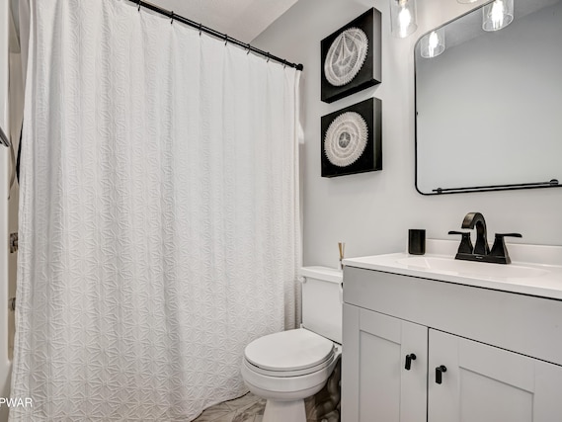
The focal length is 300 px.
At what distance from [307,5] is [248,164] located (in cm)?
125

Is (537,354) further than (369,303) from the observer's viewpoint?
No

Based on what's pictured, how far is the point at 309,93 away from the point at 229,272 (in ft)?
4.39

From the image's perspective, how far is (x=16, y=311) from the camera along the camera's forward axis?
1.17 meters

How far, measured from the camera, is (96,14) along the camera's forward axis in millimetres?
1367

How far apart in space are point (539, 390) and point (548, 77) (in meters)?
1.06

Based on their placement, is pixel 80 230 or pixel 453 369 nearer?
pixel 453 369

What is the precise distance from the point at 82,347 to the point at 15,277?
0.46 meters

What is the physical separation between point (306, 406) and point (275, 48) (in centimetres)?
250

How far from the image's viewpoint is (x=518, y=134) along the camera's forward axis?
1195 mm

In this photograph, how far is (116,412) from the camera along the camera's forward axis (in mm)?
1391

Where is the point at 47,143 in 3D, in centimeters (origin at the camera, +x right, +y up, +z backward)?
(-99, 29, -127)

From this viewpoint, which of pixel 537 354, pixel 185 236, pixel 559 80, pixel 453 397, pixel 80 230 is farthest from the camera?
pixel 185 236

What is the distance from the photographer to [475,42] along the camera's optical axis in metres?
1.31

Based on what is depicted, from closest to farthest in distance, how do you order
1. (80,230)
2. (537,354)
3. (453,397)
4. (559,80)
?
(537,354)
(453,397)
(559,80)
(80,230)

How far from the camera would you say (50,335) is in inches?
48.3

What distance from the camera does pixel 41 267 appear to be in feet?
4.05

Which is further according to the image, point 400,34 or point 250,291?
point 250,291

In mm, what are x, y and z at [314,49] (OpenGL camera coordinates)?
(230, 1108, -2093)

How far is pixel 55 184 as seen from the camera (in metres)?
1.26

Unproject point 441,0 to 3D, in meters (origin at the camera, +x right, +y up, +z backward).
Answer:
(0.73, 0.96, -1.41)

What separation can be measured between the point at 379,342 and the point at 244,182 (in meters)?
1.14

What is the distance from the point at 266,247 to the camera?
1.93 meters
